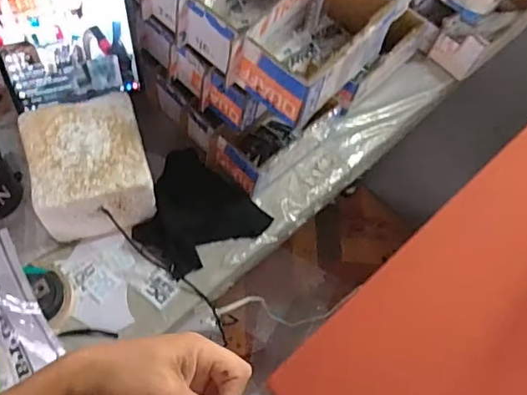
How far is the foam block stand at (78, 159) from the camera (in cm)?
65.2
